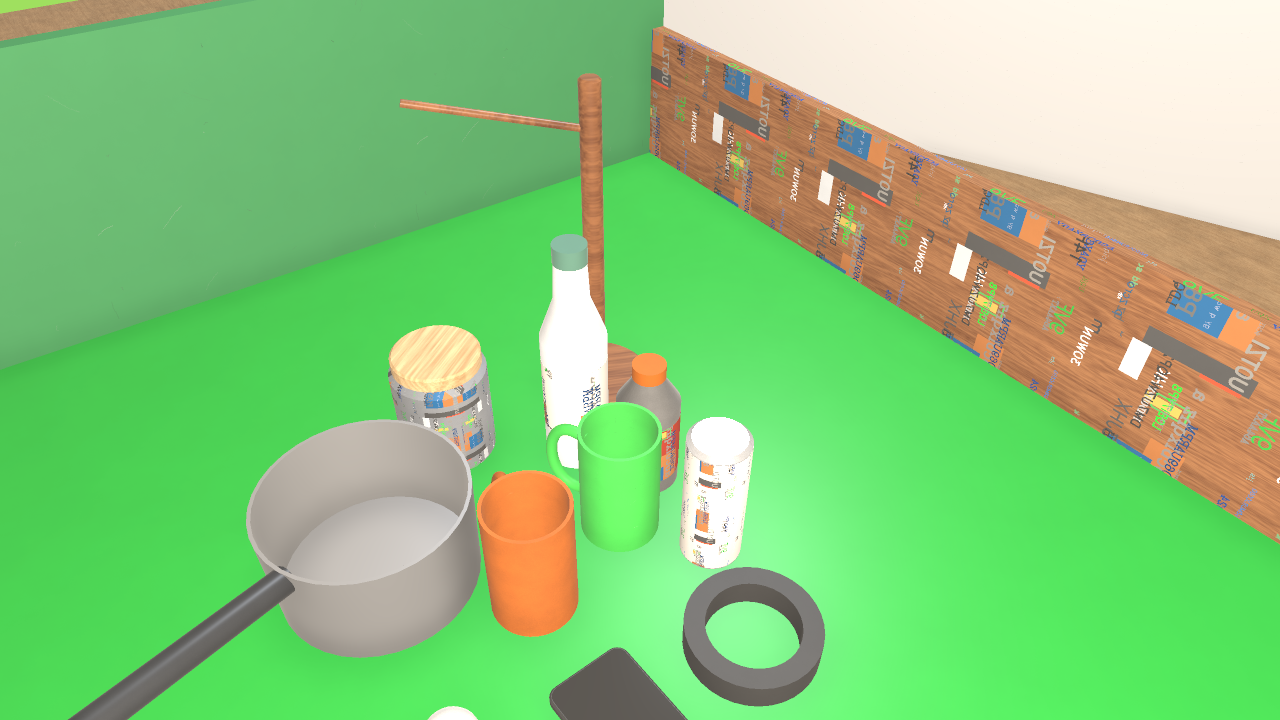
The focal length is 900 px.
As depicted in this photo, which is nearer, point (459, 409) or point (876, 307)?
point (459, 409)

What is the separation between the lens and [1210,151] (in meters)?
2.608

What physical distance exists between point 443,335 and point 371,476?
14.0 cm

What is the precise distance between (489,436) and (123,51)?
51.4cm

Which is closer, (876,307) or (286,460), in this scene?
(286,460)

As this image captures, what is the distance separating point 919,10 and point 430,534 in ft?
8.555

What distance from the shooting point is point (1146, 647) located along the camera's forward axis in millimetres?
712

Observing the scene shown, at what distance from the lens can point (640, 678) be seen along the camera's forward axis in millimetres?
677

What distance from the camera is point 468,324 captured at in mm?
1024

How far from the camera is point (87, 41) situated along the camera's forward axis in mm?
847

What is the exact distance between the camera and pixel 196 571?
75.7 cm

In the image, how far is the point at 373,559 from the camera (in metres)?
0.764

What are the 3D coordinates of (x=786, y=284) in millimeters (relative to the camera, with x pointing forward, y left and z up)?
(1093, -178, 92)

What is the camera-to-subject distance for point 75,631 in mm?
712

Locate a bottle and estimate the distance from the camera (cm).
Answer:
[572, 345], 76.3 cm

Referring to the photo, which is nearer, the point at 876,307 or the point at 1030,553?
the point at 1030,553

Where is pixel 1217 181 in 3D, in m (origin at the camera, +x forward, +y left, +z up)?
(2.641, -1.693, 0.523)

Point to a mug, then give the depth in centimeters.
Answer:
(611,482), 72.3 centimeters

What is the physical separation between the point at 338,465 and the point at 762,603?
0.379 meters
